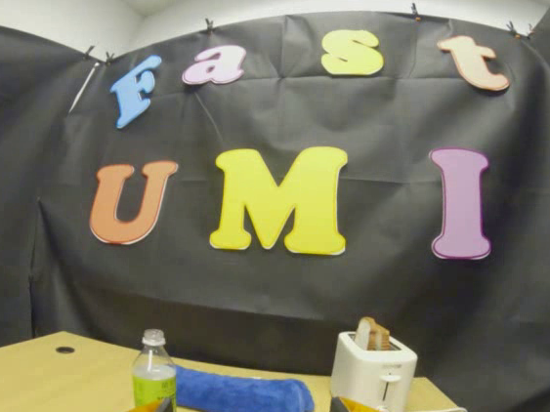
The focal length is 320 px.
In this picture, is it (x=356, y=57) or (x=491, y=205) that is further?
(x=356, y=57)

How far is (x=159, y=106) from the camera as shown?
108.4 centimetres

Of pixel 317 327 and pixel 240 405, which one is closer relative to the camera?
pixel 240 405

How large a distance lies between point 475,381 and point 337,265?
0.517 m

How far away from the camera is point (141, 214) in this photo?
3.146 feet

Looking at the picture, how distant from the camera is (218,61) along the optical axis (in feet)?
3.526

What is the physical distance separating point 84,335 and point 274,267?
0.765 metres

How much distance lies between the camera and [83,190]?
1.058 m

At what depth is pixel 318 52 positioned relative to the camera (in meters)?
0.983

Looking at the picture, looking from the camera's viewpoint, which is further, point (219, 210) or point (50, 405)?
point (219, 210)

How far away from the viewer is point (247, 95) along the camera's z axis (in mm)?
981

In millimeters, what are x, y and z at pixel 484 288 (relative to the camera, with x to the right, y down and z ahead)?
(524, 189, 658)

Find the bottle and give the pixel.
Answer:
(154,373)

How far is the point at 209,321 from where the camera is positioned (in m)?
0.820

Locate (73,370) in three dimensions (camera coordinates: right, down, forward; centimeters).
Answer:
(-50.3, 42.9, 58.2)

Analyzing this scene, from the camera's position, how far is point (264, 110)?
0.951 metres

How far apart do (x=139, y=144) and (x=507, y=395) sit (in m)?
1.441

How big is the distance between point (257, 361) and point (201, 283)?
0.293 m
